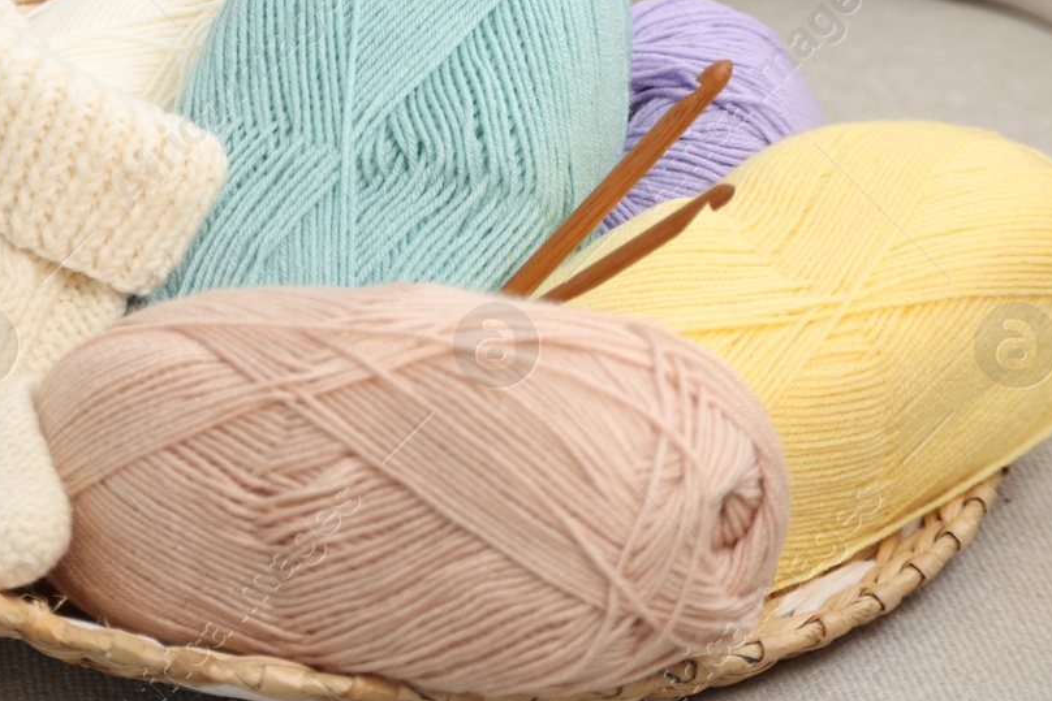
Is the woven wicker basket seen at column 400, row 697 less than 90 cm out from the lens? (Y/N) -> Y
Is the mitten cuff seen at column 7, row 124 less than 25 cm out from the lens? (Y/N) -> N
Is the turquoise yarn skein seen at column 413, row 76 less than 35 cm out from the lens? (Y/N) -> N
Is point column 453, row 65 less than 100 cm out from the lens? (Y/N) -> Y
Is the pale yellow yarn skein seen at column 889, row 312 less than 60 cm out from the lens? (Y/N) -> Y
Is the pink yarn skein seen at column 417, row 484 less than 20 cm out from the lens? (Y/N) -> N
